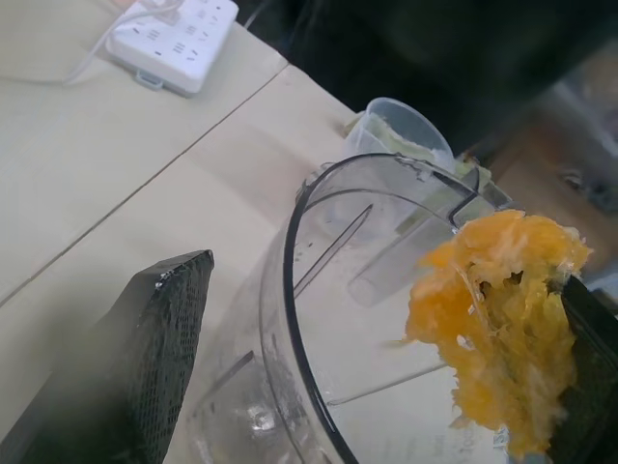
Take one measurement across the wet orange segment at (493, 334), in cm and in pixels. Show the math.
True size ≈ 5.5 cm
Edge pixels: (475, 423), (519, 211)
Apparent size = √((519 − 475)² + (423 − 211)²) = 217 px
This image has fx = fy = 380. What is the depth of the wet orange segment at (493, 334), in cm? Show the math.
Depth = focal length × true size / apparent size = 380 × 5.5 / 217 = 9.6 cm
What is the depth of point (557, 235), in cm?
9.0
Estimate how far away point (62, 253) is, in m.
0.232
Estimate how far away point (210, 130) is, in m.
0.357
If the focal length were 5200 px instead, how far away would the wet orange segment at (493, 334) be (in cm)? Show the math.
Depth = focal length × true size / apparent size = 5200 × 5.5 / 217 = 131.8 cm
